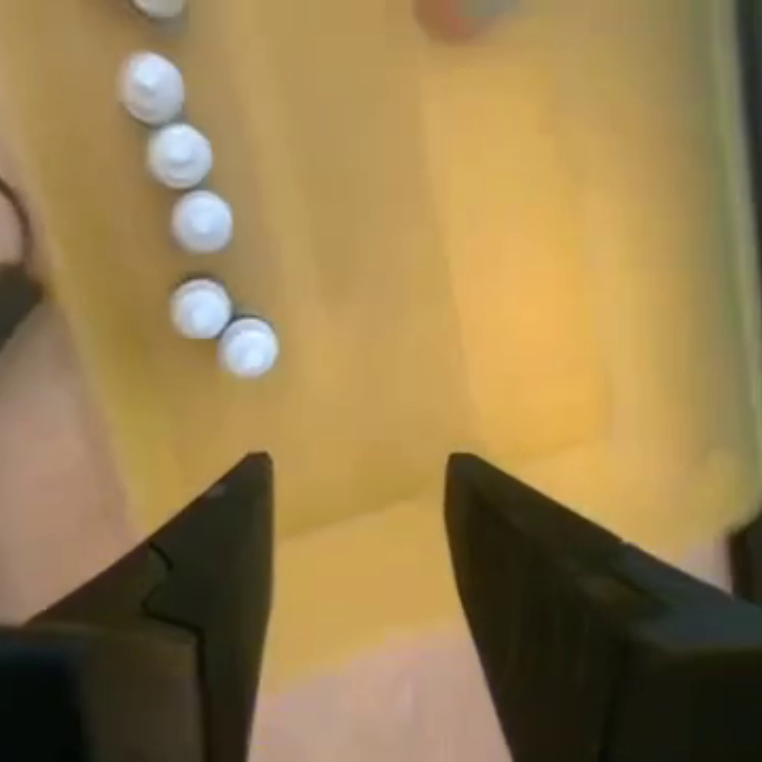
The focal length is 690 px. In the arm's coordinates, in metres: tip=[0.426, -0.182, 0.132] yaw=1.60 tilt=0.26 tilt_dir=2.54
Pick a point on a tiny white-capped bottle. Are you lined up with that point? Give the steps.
Tiny white-capped bottle: pixel (149, 77)
Spot straight below the gripper: (248, 377)
Offset right in the image: about -0.031 m
Offset up in the image: about 0.088 m
Image right, in the arm's axes = (cos(yaw), sin(yaw)) = (cos(1.60), sin(1.60)) = (-0.029, 1.000)
Image up, in the arm's axes = (-sin(yaw), cos(yaw)) = (-1.000, -0.029)
Move = offset right * image right + offset up * image up = -0.031 * (-0.029, 1.000) + 0.088 * (-1.000, -0.029) = (-0.087, -0.034) m
New position = tip + move = (0.426, -0.182) + (-0.087, -0.034) = (0.339, -0.216) m
Distance to move = sqrt((-0.087)^2 + (-0.034)^2) = 0.093 m
Lined up (within 0.02 m)? 0.093 >= 0.02, so no
